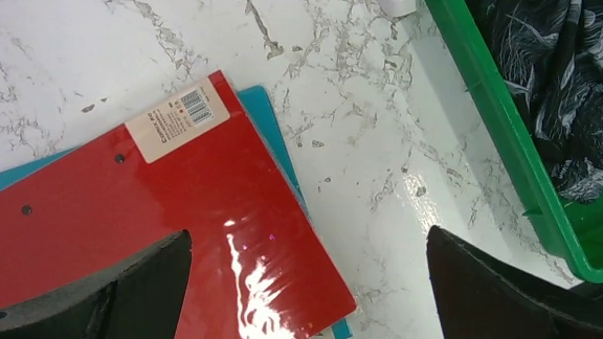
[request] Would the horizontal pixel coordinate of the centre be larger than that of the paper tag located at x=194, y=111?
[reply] Yes.
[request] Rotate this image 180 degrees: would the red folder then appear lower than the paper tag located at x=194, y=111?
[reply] No.
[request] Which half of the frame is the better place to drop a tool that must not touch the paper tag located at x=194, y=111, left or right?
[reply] Right.
